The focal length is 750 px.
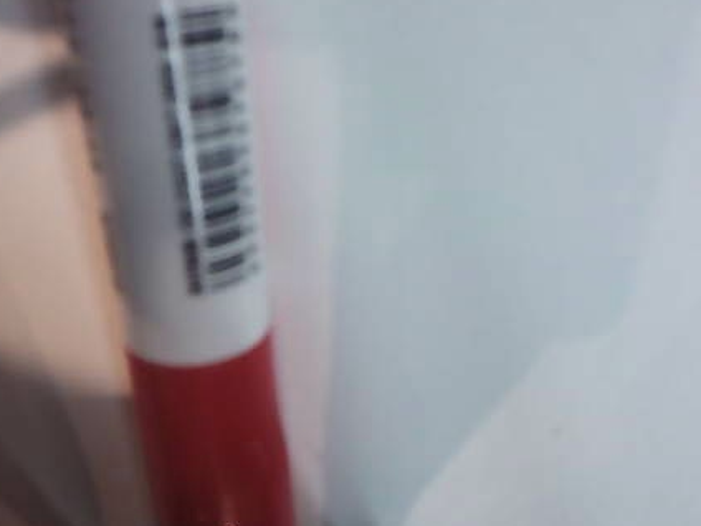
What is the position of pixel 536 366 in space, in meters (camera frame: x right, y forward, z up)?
(0.022, 0.091, -0.012)

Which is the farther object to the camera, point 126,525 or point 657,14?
point 126,525

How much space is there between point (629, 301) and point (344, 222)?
33 mm

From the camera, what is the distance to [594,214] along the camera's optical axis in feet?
0.270

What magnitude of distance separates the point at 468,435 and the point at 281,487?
25 mm

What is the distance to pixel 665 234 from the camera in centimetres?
8.3

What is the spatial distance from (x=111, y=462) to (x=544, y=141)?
66 mm

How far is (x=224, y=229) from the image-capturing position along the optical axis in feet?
0.234

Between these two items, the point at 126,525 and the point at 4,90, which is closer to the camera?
the point at 4,90

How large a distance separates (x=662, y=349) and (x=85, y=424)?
0.071m

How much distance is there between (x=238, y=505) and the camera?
0.082m

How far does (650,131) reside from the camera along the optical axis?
0.078m

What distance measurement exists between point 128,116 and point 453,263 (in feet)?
0.128

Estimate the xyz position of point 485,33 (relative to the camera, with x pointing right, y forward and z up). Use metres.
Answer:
(0.013, 0.074, 0.022)

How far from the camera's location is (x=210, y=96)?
6.6 cm

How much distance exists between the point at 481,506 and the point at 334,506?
0.77 inches

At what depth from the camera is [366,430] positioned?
3.73 inches

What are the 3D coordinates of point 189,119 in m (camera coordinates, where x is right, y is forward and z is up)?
(-0.014, 0.065, 0.012)

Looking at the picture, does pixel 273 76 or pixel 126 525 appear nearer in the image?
pixel 273 76

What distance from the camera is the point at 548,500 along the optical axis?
100 millimetres

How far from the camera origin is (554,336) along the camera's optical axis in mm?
89
